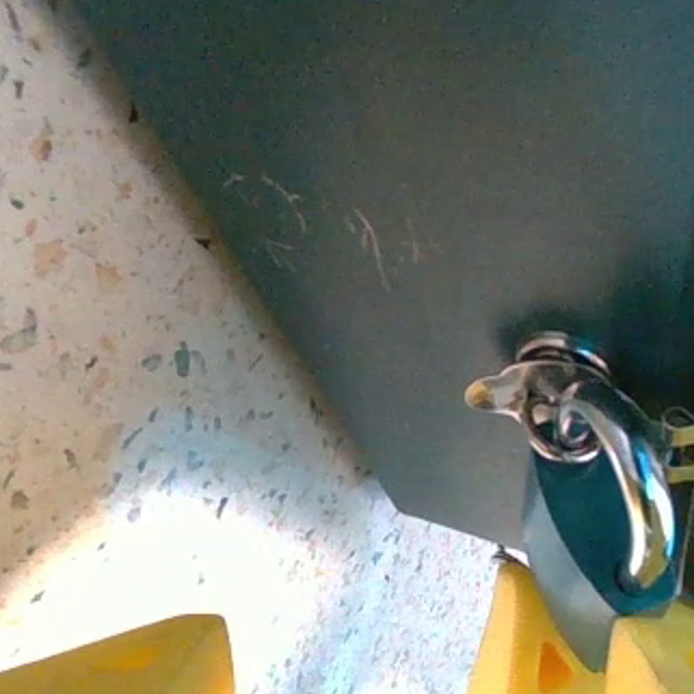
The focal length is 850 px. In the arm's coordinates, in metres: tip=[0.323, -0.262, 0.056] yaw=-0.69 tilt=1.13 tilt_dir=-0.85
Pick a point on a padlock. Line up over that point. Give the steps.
Padlock: at (597, 535)
Where the gripper would land: (112, 525)
Error right in the picture ≈ 0.016 m
Error up in the picture ≈ 0.011 m
Picture right, in the arm's axes = (cos(yaw), sin(yaw)) = (cos(-0.69), sin(-0.69)) = (0.771, -0.637)
Picture up, in the arm's axes = (-sin(yaw), cos(yaw)) = (0.637, 0.771)
Move = error right × picture right + error up × picture up = 0.016 × (0.771, -0.637) + 0.011 × (0.637, 0.771) = (0.019, -0.002) m
Target = tip + move = (0.323, -0.262) + (0.019, -0.002) = (0.342, -0.264) m
Distance to move = √(0.019² + (-0.002)²) = 0.019 m
Already lined up (within 0.02 m)? 0.019 < 0.02, so yes
